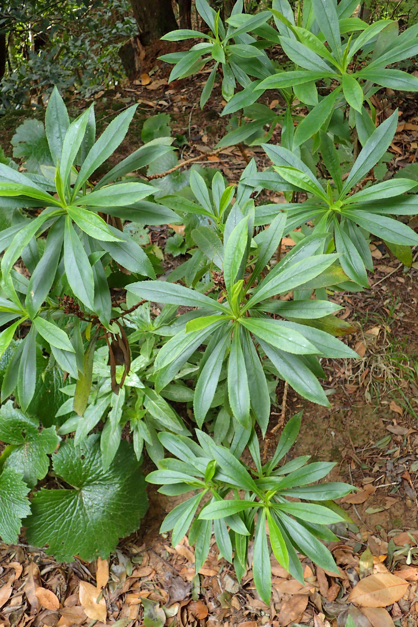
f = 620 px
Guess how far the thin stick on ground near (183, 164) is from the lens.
~1779 millimetres
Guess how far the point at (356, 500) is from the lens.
~2245 millimetres
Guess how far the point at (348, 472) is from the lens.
~2312 millimetres
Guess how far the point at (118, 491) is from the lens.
~2288 millimetres
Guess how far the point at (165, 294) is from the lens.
~1436 millimetres
